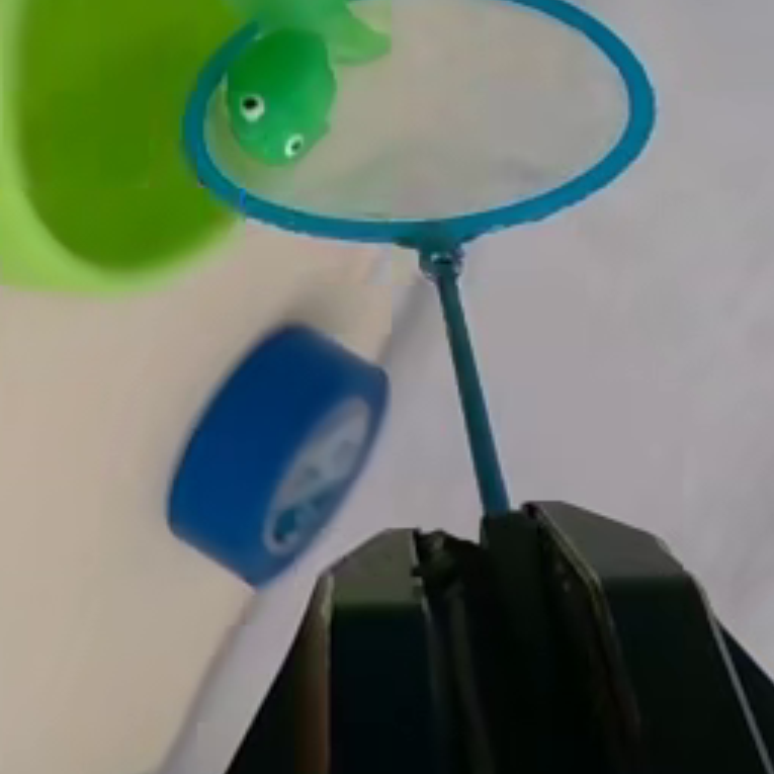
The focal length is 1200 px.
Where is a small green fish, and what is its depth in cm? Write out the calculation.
Location: (280, 89)
Endpoints: (238, 54), (379, 36)
Apparent size = sqrt((379 - 238)^2 + (54 - 36)^2) = 142 px
Real size: about 2.5 cm
Distance from the camera = focal length * real size / apparent size = 1200 * 2.5 / 142 = 21.1 cm
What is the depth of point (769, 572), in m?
0.68
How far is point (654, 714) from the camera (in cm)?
6.5
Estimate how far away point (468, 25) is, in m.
0.20
